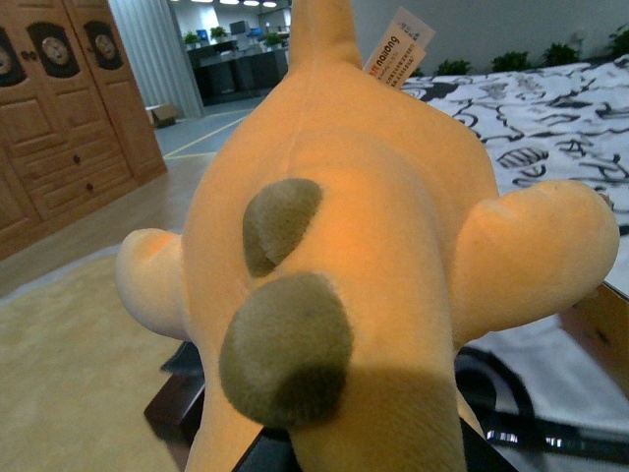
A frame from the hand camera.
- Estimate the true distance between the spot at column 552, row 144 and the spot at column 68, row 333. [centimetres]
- about 156cm
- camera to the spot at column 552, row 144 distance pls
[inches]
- about 26in
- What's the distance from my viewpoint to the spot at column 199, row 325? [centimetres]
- about 12cm
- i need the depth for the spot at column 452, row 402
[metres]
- about 0.06m
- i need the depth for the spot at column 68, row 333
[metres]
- about 1.39m
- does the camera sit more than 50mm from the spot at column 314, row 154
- yes
